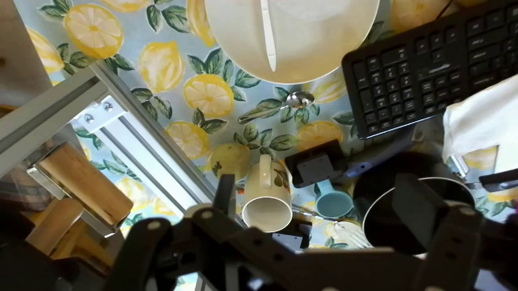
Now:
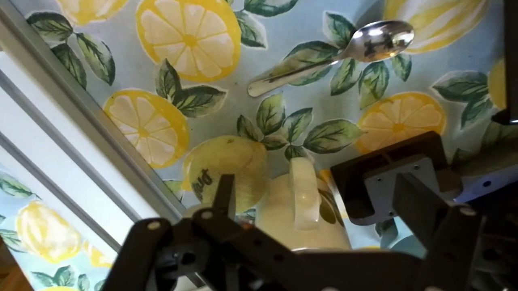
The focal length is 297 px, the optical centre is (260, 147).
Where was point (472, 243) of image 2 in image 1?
on the gripper
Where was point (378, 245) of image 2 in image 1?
[317, 200]
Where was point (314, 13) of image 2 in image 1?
[268, 86]
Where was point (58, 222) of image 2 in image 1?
[137, 188]
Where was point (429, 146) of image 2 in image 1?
[333, 147]
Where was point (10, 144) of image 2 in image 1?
[123, 149]
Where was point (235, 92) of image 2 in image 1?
[232, 121]
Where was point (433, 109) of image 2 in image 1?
[334, 128]
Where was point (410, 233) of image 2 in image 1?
[328, 192]
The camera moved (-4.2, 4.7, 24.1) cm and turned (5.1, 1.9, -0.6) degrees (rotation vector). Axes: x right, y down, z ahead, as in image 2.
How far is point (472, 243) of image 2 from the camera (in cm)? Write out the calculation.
In image 1: it moves with the camera, so can't triangulate
Depth ≈ 8.9 cm
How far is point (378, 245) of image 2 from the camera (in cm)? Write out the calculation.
In image 1: (317, 200)
Lens distortion: small
Corrected for the turn = (317, 200) rotated by (-5.1, -1.9, 0.6) degrees = (307, 228)
Disparity in x = 307 - 378 = -71 px
Pixels from centre = 307 - 260 = 47 px
Depth = (focal length · move right - pixels from centre · move ahead) / disparity = (297 · (-4.2) - 47 · 24.1) / (-71) = (-1247.4 - 1132.7) / (-71) = -2380.1 / (-71) = 33.5 cm
